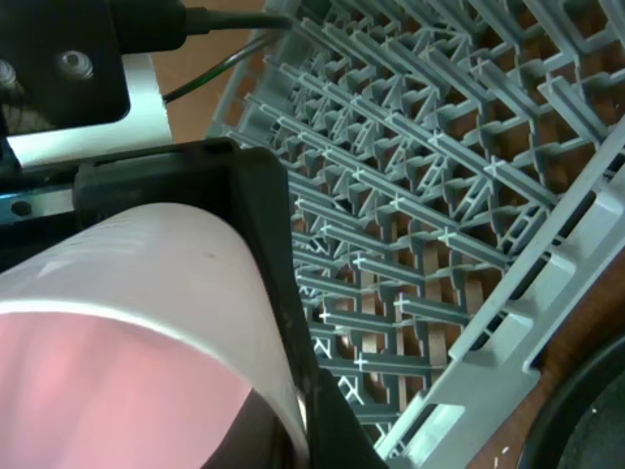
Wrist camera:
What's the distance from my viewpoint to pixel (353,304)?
From where the picture was taken, pixel (353,304) is about 432 mm away.
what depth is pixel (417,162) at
Relative to the camera, pixel (417,162) sits at a depth of 407 mm.
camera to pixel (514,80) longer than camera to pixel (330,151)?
No
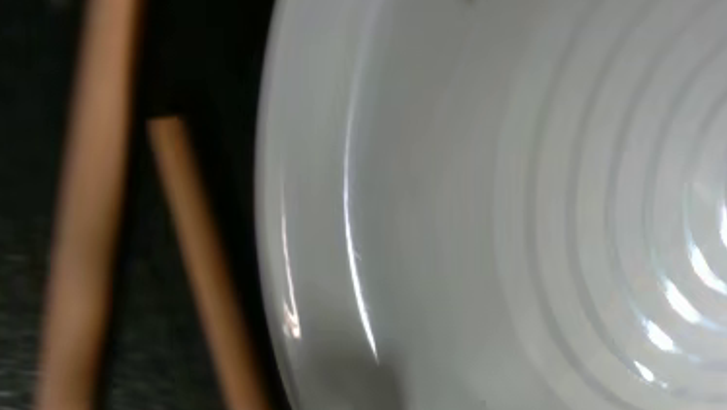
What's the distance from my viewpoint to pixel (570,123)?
From where the picture was taken, pixel (570,123) is about 98 mm away.
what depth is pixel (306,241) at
Relative to the camera, pixel (306,241) sits at a depth of 93 mm.
